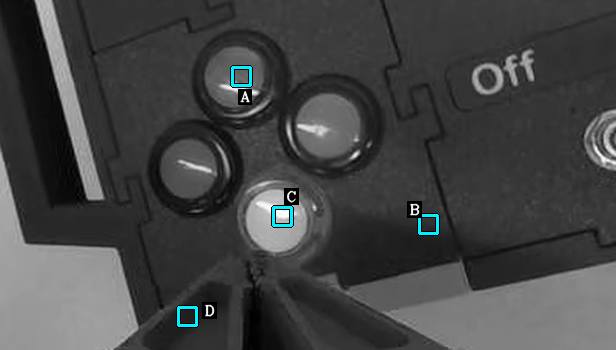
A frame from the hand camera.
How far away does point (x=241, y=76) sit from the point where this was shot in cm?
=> 20.6 cm.
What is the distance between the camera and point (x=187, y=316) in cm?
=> 9.9 cm.
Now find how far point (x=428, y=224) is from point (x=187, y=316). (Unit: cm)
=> 11.8 cm.
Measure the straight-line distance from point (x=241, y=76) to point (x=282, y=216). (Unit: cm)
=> 4.6 cm.
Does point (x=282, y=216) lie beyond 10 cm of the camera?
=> Yes.
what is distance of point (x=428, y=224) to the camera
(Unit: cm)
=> 20.4 cm.
